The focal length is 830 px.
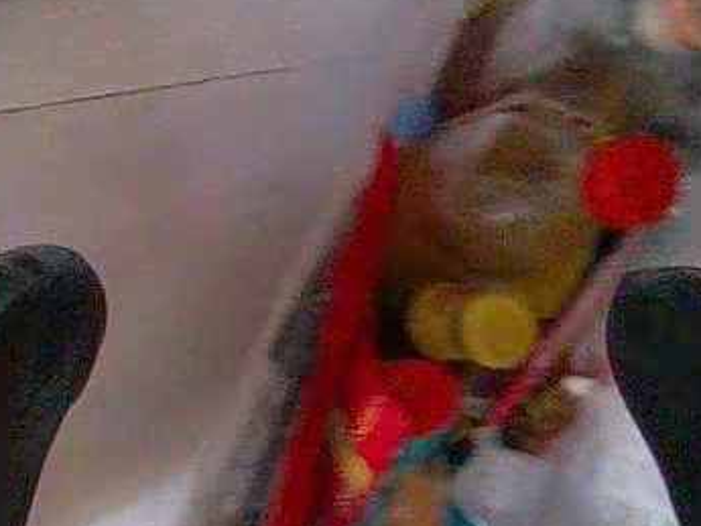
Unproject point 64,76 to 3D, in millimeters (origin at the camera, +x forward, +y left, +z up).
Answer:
(540, 195, 128)

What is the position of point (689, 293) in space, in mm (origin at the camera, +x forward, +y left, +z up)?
(95, -37, -3)

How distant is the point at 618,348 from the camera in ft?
0.364

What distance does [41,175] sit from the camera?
539mm

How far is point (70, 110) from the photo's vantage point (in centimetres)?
54.3

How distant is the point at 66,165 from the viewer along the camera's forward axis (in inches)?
21.44

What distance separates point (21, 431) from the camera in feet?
0.264

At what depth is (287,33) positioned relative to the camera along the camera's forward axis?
1.951 ft

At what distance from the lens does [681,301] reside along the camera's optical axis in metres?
0.096

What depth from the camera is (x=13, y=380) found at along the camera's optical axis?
76mm

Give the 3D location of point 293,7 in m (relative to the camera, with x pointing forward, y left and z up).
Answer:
(0.595, 0.042, 0.188)

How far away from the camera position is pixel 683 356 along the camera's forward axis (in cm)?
9.5
